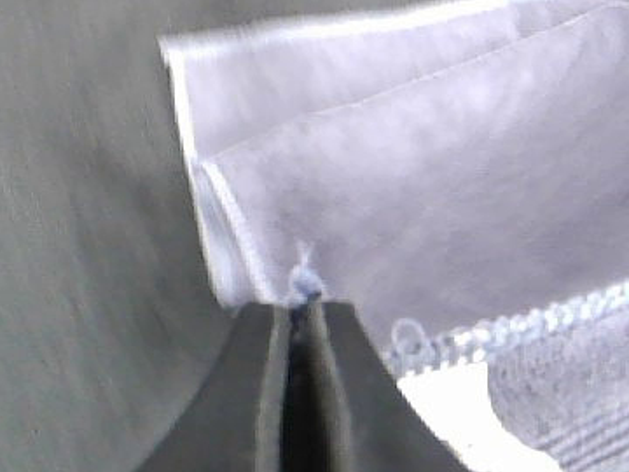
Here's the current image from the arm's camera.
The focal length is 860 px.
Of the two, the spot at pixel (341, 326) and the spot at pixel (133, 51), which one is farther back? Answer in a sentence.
Of the spot at pixel (341, 326) and the spot at pixel (133, 51), the more distant from the viewpoint is the spot at pixel (133, 51).

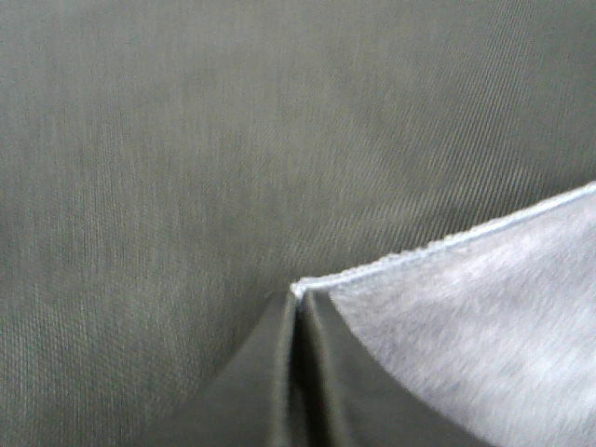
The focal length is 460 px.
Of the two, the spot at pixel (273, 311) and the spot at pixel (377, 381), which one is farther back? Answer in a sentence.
Of the spot at pixel (273, 311) and the spot at pixel (377, 381), the more distant from the viewpoint is the spot at pixel (273, 311).

